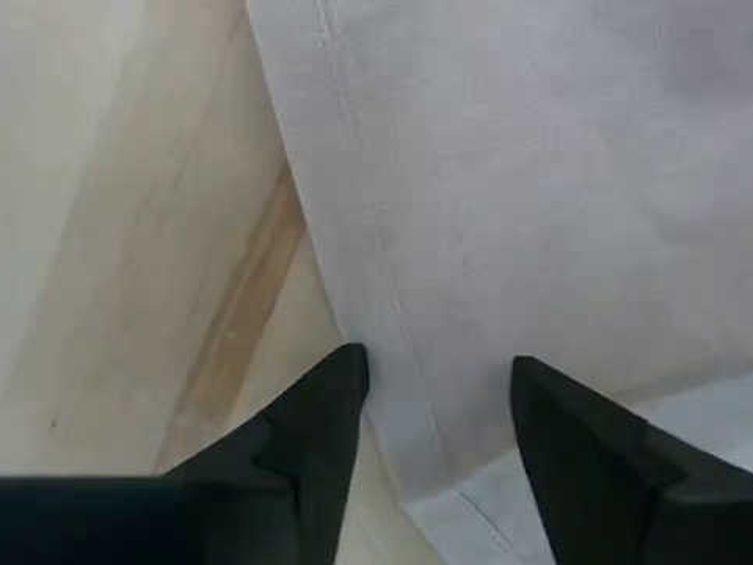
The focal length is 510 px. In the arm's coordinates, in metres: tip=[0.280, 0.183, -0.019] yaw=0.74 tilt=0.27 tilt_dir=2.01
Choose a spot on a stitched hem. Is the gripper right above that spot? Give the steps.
Stitched hem: pixel (388, 391)
Going straight down, the gripper lands at: (437, 369)
Gap right in the picture ≈ -0.011 m
Gap up in the picture ≈ -0.002 m
Picture right, in the arm's axes = (cos(yaw), sin(yaw)) = (cos(0.74), sin(0.74)) = (0.738, 0.674)
Picture up, in the arm's axes = (-sin(yaw), cos(yaw)) = (-0.674, 0.738)
Move = gap right × picture right + gap up × picture up = -0.011 × (0.738, 0.674) + (-0.002) × (-0.674, 0.738) = (-0.007, -0.009) m
New position = tip + move = (0.280, 0.183) + (-0.007, -0.009) = (0.273, 0.174) m
Distance to move = √((-0.007)² + (-0.009)²) = 0.011 m
Lined up (within 0.02 m)? 0.011 < 0.02, so yes
